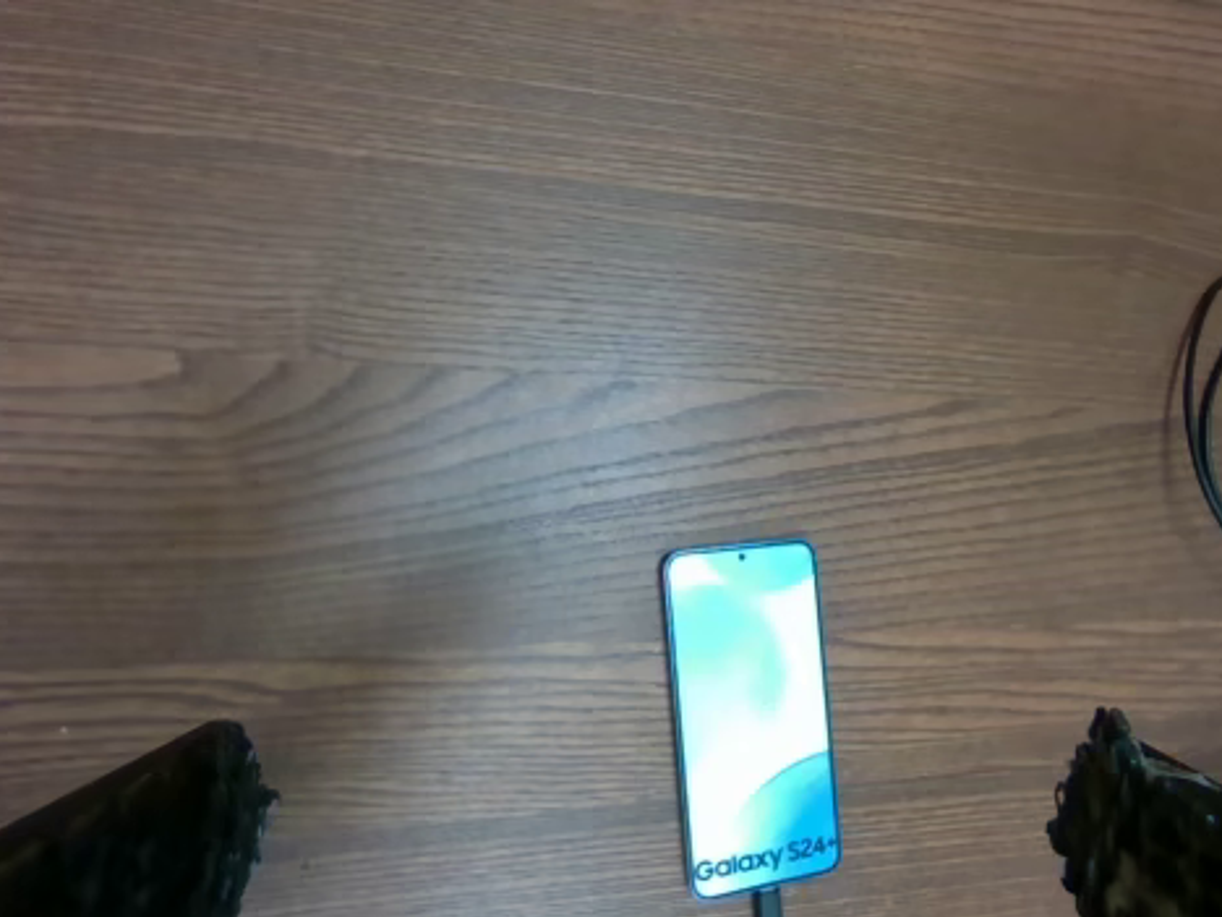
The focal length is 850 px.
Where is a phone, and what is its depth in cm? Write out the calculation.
Location: (742, 596)
Edges: (738, 547), (766, 888)
Apparent span = sqrt((766 - 738)^2 + (888 - 547)^2) = 342 px
Real span ≈ 15.8 cm
Depth = focal length * real span / apparent span = 850 * 15.8 / 342 = 39.3 cm
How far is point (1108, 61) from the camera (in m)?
0.50
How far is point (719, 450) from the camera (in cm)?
40.5
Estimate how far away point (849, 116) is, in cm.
43.9
